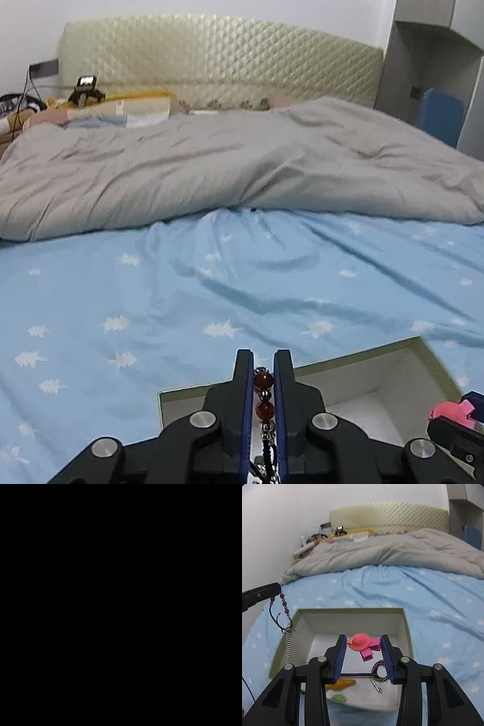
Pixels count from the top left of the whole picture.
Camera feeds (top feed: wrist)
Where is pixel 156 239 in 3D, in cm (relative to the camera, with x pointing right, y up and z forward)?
(-14.2, 0.7, 51.7)

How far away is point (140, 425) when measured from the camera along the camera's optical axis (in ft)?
0.858

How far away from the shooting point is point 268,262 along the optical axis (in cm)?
48.6

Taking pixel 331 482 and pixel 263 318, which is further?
pixel 263 318

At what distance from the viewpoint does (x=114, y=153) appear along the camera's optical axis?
0.758 m

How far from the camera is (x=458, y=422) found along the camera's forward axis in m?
0.140

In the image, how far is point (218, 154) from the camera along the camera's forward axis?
64.0 centimetres

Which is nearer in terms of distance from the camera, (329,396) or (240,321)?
(329,396)

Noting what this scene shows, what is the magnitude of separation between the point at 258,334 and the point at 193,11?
1563 millimetres

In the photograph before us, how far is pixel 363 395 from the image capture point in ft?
0.998

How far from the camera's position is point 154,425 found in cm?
26.4

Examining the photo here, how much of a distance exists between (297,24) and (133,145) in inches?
48.38

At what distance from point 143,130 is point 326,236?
68.7cm

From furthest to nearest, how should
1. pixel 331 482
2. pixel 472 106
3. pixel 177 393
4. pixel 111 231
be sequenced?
pixel 472 106
pixel 111 231
pixel 177 393
pixel 331 482

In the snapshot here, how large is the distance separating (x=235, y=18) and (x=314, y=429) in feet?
5.489

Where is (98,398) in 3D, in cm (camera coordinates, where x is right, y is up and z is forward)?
(-15.4, -15.8, 27.8)

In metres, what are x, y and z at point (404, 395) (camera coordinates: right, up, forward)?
(0.166, -0.154, 0.266)

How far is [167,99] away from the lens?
1.181m

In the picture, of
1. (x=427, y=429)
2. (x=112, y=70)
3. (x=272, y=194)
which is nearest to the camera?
(x=427, y=429)

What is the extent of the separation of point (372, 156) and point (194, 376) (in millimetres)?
892

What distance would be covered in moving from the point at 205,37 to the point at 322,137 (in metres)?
0.843

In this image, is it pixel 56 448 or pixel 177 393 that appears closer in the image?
pixel 177 393

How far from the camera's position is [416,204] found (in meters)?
0.692
